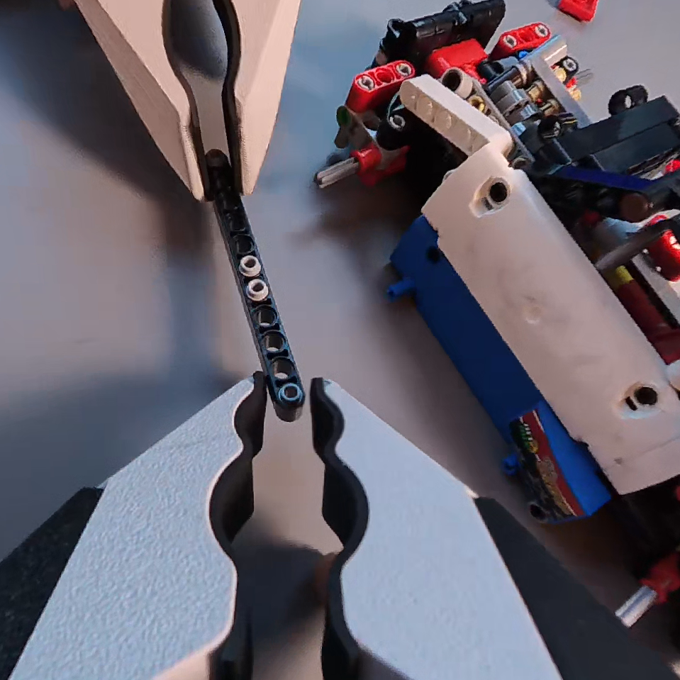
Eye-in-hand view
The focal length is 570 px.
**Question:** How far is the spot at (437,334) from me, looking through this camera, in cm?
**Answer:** 19.0 cm

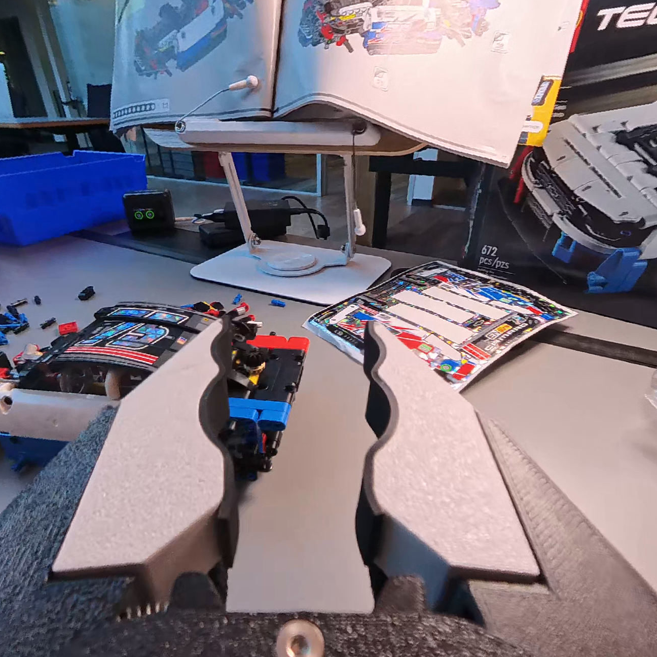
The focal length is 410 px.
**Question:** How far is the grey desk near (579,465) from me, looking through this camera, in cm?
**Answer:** 24.9 cm

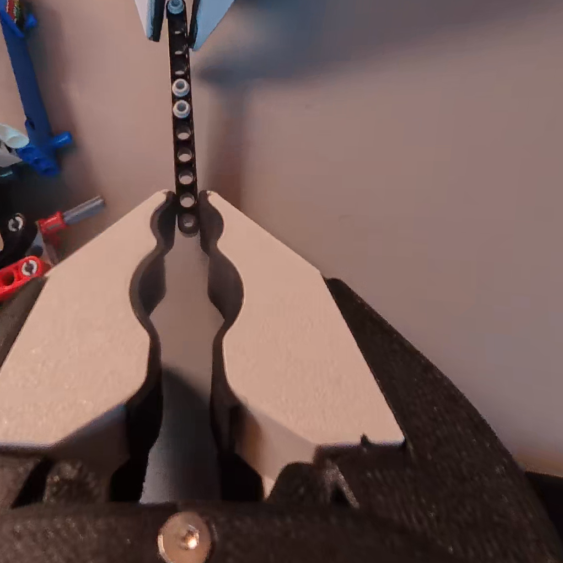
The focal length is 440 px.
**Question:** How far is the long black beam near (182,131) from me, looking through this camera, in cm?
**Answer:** 14.5 cm

